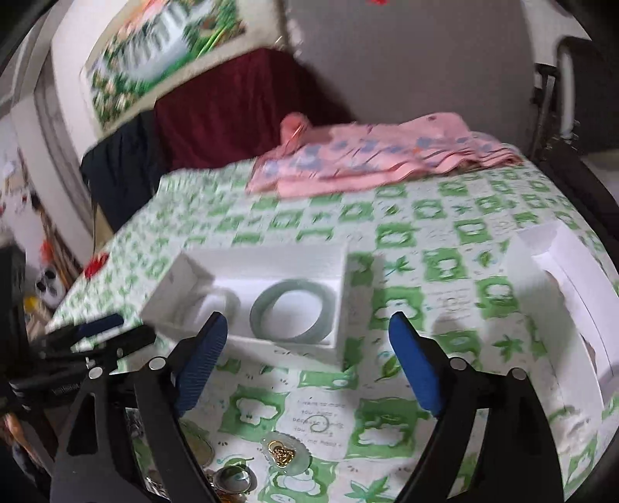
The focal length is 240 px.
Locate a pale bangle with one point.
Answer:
(228, 302)

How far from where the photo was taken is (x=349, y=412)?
0.423 ft

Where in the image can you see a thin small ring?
(233,479)

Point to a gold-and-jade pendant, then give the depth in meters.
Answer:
(284, 455), 0.112 meters

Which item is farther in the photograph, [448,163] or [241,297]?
[448,163]

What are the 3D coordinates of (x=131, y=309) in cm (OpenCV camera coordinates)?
(-23.7, 7.5, 24.9)

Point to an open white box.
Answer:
[340, 271]

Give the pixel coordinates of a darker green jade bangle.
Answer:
(290, 313)

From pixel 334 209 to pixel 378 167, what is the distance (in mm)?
112

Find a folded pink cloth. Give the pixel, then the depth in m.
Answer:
(368, 159), 0.368 m

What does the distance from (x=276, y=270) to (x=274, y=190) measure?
0.646ft

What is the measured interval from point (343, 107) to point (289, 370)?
0.690m

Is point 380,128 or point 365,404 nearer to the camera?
point 365,404

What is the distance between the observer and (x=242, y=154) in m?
0.553

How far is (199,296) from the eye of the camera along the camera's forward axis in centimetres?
24.1

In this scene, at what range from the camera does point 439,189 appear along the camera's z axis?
29.3 cm

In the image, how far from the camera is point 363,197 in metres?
0.315

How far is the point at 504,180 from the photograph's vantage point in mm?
276

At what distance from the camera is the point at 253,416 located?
0.139m

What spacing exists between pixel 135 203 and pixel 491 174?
1.140 meters

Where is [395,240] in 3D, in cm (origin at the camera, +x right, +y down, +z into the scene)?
(9.4, -1.4, 24.0)

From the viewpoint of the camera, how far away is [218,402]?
15.0cm

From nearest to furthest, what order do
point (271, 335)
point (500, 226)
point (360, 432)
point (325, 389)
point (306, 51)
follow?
point (360, 432) → point (325, 389) → point (271, 335) → point (500, 226) → point (306, 51)
